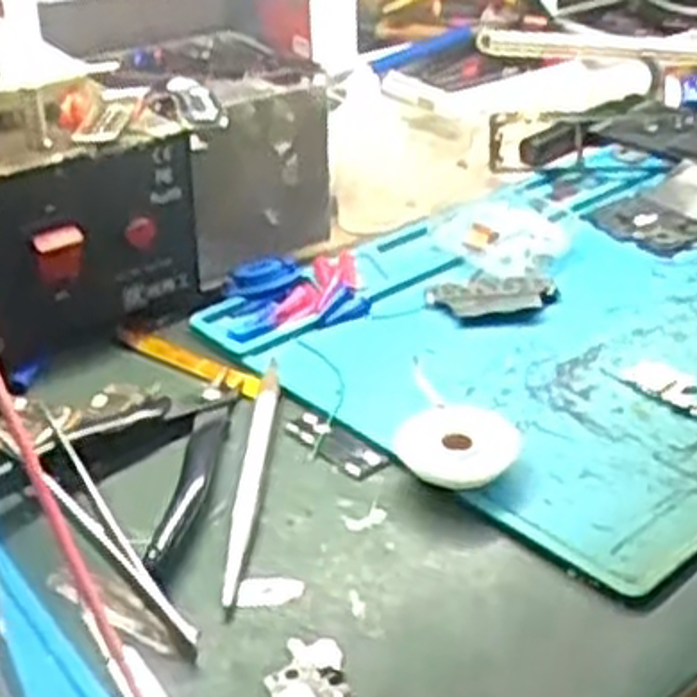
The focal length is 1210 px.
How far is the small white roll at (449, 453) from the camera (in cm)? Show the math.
Opposite edges: (391, 447), (521, 447)
Real span across the line of sight ~ 4.9 cm
Apparent span = 521 - 391 = 130 px
Depth = focal length * real span / apparent span = 1210 * 4.9 / 130 = 45.6 cm
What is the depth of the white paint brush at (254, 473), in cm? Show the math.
Opposite edges: (273, 363), (227, 614)
Real span across the line of sight ~ 9.3 cm
Apparent span = sqrt((273 - 227)**2 + (614 - 363)**2) = 255 px
Depth = focal length * real span / apparent span = 1210 * 9.3 / 255 = 44.1 cm
